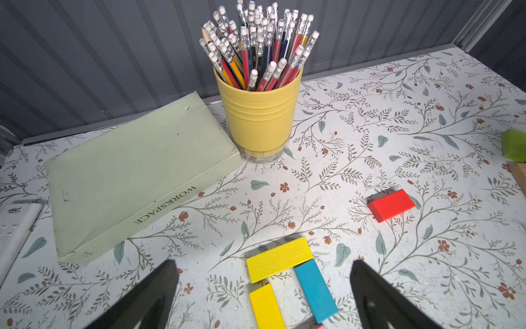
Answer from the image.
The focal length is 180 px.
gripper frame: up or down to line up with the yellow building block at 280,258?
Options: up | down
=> down
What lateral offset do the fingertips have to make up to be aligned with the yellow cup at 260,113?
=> 0.003 meters left
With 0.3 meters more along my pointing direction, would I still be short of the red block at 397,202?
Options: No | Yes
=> No
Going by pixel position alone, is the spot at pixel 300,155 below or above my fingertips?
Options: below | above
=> above
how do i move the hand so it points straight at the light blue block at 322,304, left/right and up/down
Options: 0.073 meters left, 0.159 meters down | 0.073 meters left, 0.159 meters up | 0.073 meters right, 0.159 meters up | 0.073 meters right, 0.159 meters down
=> 0.073 meters right, 0.159 meters down
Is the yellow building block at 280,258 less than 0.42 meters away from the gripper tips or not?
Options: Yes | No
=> Yes
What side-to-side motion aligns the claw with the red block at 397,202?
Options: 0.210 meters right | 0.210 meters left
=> 0.210 meters right
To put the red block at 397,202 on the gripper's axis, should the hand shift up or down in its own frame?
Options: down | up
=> down
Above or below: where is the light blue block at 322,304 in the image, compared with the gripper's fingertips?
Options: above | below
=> below
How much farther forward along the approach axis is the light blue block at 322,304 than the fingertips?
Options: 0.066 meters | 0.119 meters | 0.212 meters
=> 0.066 meters
